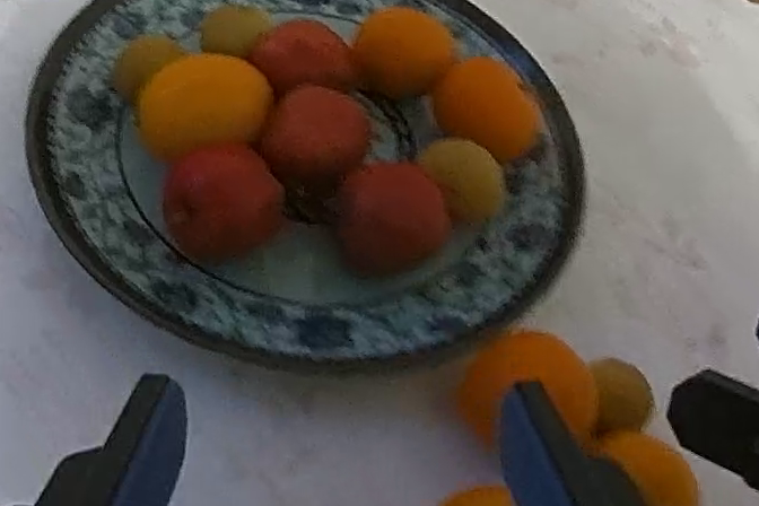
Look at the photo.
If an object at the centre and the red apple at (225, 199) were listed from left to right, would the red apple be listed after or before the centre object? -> Before
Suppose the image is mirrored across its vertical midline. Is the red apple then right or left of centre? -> Right
